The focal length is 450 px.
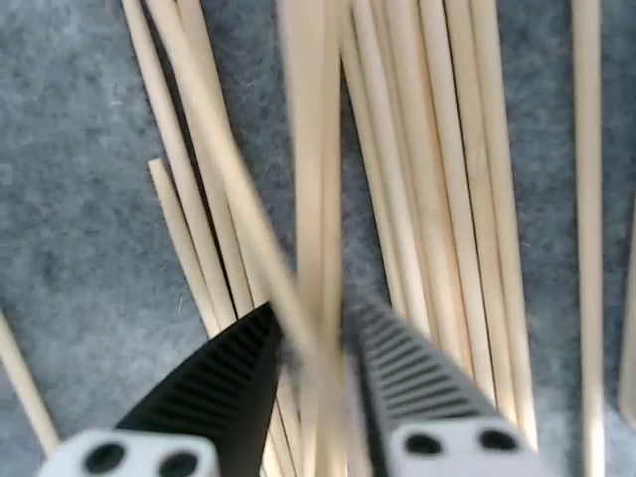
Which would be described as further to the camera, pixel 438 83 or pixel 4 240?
pixel 4 240

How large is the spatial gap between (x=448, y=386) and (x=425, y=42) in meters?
0.08

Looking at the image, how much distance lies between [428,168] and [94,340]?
121 mm

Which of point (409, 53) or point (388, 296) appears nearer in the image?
point (409, 53)

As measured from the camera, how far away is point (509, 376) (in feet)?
0.46

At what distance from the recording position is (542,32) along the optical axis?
0.351ft

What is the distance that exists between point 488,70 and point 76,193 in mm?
119

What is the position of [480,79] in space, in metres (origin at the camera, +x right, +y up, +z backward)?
(0.040, 0.039, -0.110)

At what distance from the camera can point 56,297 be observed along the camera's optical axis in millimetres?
147

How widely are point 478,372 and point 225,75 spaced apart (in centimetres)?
11.4

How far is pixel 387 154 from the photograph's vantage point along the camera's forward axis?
117 millimetres

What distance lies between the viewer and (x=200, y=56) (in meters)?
0.12

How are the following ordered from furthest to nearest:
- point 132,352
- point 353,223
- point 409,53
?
1. point 132,352
2. point 353,223
3. point 409,53

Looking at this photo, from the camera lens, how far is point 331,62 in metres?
0.11

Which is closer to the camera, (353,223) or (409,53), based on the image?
(409,53)

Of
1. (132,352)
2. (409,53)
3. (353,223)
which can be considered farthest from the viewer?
(132,352)

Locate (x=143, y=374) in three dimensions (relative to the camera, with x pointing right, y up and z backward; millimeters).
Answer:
(-60, -47, -154)

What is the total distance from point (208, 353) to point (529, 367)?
98 millimetres

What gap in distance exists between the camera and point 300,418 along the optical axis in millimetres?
142

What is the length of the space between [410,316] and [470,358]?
1.00 inches

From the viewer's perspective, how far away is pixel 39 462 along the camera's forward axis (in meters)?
0.17

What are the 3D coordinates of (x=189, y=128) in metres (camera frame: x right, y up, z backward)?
(-0.035, 0.030, -0.123)

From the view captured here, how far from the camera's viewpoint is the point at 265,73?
116 mm
